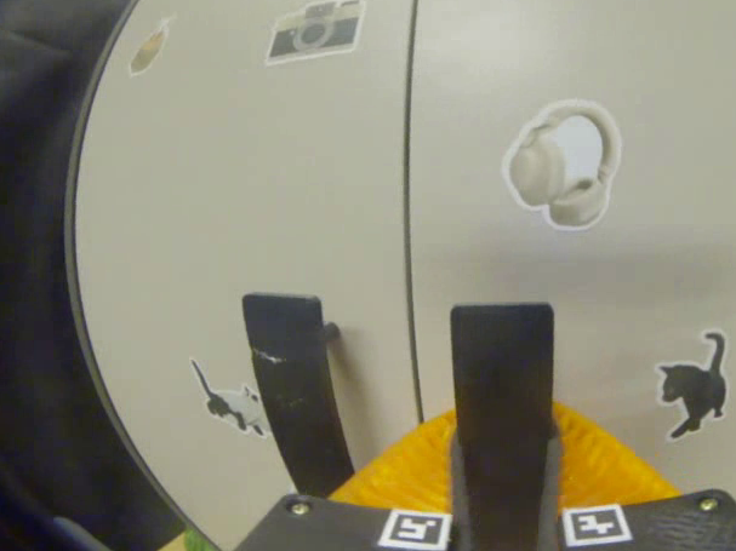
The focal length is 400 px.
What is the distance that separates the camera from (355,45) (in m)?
0.156

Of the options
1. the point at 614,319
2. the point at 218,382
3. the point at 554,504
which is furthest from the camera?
the point at 218,382

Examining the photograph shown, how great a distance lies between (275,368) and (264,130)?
12.5 cm

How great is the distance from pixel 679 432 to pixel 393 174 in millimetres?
192

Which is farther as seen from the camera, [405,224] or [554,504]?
[405,224]

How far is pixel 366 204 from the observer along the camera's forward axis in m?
0.164

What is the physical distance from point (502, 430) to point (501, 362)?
25 mm

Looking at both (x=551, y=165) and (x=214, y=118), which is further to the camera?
(x=214, y=118)

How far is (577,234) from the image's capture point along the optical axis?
0.133m

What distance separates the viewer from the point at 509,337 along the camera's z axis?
10.2 cm

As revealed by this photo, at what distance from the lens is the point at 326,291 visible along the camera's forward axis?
0.177m

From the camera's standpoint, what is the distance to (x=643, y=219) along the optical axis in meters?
0.122

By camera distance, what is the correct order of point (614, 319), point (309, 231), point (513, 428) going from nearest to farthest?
point (513, 428)
point (614, 319)
point (309, 231)

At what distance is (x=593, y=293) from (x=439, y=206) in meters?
0.074

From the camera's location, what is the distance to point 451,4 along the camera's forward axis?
0.138m

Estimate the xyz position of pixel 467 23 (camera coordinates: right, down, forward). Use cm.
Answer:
(3.4, -12.8, 13.6)

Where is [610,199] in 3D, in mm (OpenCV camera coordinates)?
(92, -34, 126)

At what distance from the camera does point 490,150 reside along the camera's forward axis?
0.463 feet

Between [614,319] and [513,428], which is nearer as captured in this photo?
[513,428]

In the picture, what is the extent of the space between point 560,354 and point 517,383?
0.174 feet

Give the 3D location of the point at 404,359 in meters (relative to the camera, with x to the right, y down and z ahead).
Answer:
(0.014, 0.042, 0.168)

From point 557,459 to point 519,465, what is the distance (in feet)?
0.046

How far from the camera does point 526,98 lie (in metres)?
0.132
